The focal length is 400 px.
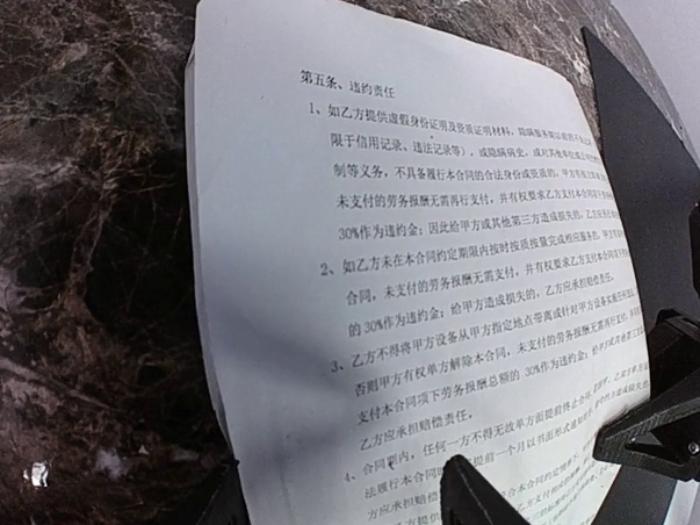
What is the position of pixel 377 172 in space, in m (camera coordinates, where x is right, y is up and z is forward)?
(0.008, 0.027, 0.117)

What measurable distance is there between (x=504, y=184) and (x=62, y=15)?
16.0 centimetres

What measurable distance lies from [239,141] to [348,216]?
0.037m

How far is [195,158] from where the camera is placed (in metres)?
0.096

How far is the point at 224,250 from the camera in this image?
96 mm

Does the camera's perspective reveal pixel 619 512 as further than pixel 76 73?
Yes

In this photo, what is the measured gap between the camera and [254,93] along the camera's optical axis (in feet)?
0.340

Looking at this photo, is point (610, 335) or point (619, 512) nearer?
point (610, 335)

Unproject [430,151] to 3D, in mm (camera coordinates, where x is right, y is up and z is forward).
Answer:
(27, 37, 128)

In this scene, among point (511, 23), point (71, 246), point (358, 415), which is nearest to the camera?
point (71, 246)

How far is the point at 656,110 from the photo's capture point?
34.6cm

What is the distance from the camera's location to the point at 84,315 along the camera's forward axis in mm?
79

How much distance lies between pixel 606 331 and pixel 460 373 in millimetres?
88

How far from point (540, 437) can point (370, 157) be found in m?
0.118

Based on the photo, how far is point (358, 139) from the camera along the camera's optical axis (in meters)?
0.116

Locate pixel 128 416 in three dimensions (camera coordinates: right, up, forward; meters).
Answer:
(-0.054, -0.038, 0.082)

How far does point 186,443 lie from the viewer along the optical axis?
8.8 centimetres

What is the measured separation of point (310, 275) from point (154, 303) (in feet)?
0.134

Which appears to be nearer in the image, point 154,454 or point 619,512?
point 154,454

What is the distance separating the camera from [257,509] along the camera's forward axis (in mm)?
90

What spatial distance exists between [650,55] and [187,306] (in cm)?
69.6

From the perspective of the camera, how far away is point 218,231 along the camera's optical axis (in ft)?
0.315

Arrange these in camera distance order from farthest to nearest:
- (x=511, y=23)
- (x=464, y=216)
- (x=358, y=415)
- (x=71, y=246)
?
(x=511, y=23), (x=464, y=216), (x=358, y=415), (x=71, y=246)
